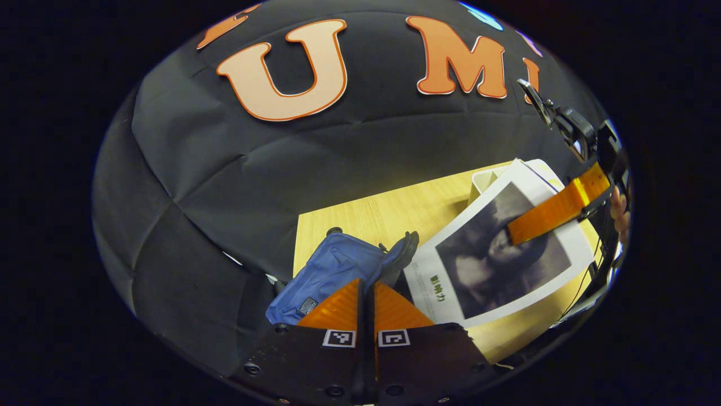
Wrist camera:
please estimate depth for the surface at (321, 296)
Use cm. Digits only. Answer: 33.7
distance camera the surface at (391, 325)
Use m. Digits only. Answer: 0.075
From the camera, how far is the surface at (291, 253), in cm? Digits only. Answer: 76.9
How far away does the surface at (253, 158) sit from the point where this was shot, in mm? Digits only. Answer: 465
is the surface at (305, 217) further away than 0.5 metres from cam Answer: yes
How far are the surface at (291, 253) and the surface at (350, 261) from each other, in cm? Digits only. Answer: 48.7
